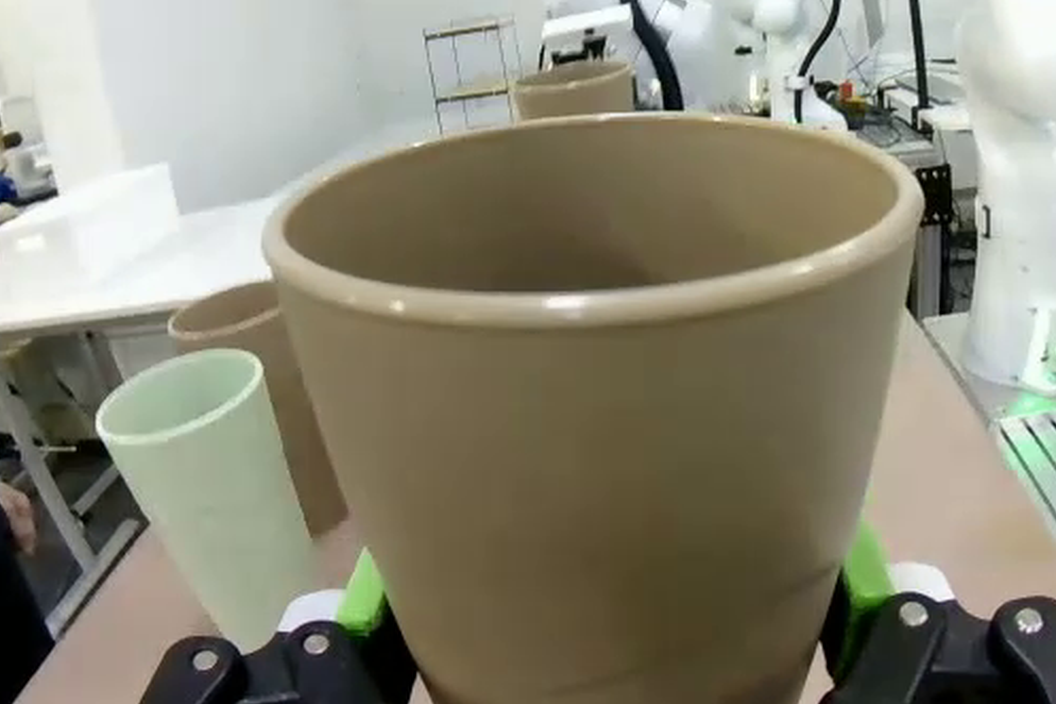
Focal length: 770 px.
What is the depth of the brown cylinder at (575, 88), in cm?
51.8
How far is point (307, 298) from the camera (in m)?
0.071
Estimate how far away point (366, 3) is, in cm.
342.4
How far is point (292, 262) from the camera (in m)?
0.074
